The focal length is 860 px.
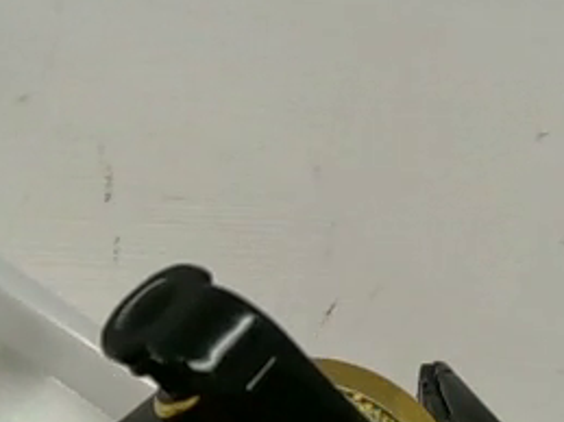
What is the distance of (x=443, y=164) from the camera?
0.462m

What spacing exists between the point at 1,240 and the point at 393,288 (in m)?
0.190

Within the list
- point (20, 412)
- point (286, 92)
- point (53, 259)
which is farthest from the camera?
point (286, 92)

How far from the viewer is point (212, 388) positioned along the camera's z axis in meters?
0.074

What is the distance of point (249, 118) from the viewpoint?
46.7 centimetres

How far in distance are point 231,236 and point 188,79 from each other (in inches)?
3.90

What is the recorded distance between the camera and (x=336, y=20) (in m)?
0.508

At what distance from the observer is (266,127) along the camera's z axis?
1.523 feet

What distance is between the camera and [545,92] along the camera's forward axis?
0.495 m

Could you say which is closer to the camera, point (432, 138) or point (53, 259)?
point (53, 259)

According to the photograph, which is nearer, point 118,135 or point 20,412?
point 20,412

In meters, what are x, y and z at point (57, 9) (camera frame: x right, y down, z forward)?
(-0.122, -0.110, 0.492)

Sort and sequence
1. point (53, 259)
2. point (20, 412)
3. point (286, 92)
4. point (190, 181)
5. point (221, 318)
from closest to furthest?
point (221, 318) → point (20, 412) → point (53, 259) → point (190, 181) → point (286, 92)

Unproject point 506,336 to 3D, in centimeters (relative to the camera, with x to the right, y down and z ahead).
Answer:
(11.1, 6.2, 41.2)

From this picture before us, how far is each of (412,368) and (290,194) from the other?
0.110 meters

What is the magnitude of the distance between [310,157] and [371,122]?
4.2 cm

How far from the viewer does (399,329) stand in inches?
16.12

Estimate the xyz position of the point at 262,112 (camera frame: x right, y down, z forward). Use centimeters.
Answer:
(-1.0, -5.3, 46.9)

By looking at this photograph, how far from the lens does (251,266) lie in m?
0.421

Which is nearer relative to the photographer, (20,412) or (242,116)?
(20,412)

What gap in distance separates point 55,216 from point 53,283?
37 millimetres

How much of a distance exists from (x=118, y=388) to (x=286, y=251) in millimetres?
117

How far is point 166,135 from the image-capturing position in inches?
17.97
